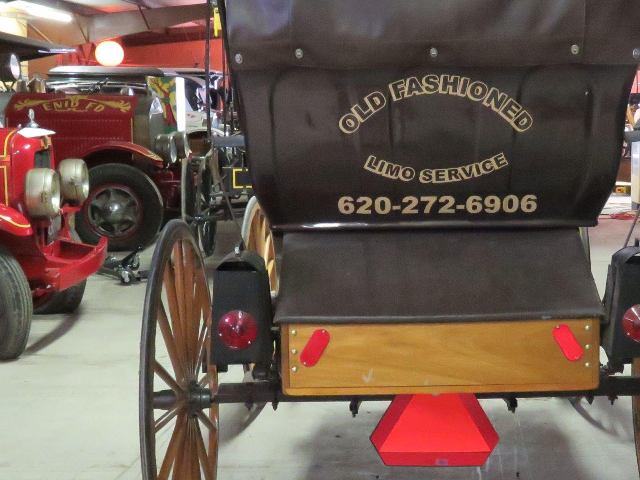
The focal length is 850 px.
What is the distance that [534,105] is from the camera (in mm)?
2282

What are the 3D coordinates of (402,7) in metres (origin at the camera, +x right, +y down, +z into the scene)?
(0.21, -0.59, 2.14)

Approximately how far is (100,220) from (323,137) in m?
5.63

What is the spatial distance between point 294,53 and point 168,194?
6.19 metres

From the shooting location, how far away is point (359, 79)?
228cm

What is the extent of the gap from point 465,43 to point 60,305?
416 cm

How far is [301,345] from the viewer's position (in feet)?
7.38

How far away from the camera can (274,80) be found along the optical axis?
90.6 inches

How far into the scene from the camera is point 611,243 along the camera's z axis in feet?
27.9

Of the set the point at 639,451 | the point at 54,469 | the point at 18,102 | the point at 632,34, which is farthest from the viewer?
the point at 18,102

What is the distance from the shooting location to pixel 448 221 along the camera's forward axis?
247cm

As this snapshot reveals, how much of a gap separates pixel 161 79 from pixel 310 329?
718 cm

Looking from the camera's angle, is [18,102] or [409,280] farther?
[18,102]

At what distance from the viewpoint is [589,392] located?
7.37 ft

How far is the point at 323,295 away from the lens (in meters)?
2.36

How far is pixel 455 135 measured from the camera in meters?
2.32

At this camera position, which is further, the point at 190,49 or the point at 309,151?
the point at 190,49

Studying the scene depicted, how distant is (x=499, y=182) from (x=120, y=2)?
17014mm

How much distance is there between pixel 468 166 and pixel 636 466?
1.37m

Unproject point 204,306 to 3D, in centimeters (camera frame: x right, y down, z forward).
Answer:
(-35, 20, 270)

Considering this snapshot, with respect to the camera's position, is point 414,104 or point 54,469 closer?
point 414,104

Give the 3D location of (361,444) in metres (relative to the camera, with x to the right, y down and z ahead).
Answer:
(0.17, 0.78, 3.28)

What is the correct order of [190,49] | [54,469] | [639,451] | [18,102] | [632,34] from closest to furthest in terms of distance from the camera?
[632,34] < [639,451] < [54,469] < [18,102] < [190,49]
